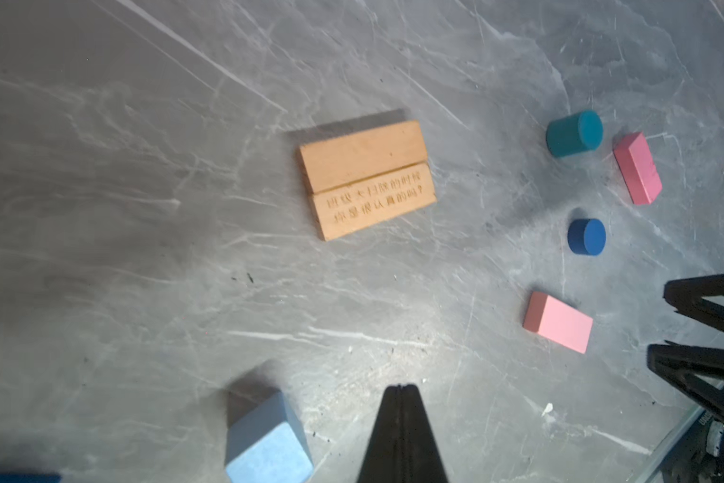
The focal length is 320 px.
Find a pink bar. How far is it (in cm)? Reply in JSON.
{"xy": [633, 152], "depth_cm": 29.9}
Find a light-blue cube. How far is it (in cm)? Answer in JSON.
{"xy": [269, 461], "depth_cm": 14.6}
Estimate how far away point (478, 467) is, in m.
0.236
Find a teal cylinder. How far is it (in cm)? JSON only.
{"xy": [573, 133], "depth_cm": 24.7}
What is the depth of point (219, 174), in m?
0.164
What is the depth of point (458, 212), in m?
0.229
